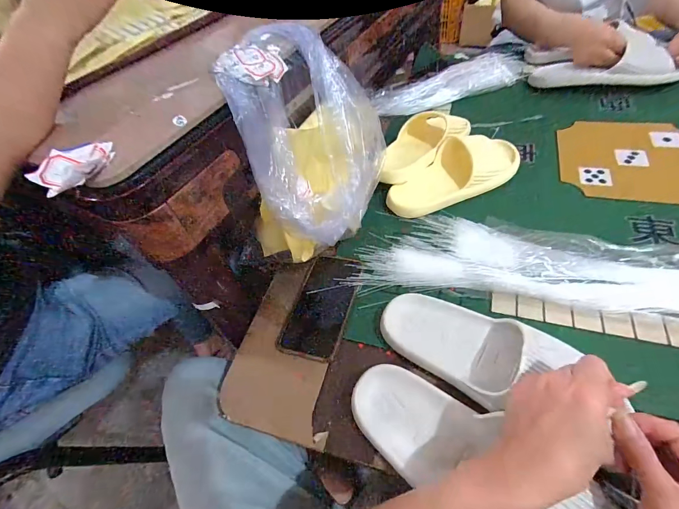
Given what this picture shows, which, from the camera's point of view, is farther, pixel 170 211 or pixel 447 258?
pixel 447 258

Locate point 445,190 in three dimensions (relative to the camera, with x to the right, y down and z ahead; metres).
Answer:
(0.187, -0.112, 0.591)

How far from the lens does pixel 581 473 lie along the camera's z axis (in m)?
0.24

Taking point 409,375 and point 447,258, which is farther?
point 447,258

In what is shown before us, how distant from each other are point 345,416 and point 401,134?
1.721 ft

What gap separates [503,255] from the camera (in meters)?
0.47

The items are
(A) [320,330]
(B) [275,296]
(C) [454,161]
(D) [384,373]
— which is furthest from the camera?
(C) [454,161]

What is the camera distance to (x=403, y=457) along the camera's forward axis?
1.111 ft

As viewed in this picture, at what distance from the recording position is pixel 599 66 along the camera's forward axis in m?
0.73

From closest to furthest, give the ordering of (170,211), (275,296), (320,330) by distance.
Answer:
(170,211), (320,330), (275,296)

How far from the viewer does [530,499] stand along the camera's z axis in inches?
9.64

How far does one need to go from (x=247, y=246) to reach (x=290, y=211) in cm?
14.1

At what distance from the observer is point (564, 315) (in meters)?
0.43

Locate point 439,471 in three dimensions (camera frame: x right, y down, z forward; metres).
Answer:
(0.096, 0.210, 0.326)

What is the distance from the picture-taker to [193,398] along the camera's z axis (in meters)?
0.47

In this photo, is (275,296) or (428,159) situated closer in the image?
(275,296)

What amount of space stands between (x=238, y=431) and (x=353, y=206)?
0.34 metres

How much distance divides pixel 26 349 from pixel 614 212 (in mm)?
872

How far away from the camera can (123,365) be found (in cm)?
56.7

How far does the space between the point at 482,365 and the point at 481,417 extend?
0.06 m

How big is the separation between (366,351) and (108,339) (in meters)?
0.41

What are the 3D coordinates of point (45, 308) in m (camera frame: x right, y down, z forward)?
(-0.432, 0.079, 0.496)

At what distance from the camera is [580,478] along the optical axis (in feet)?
0.79
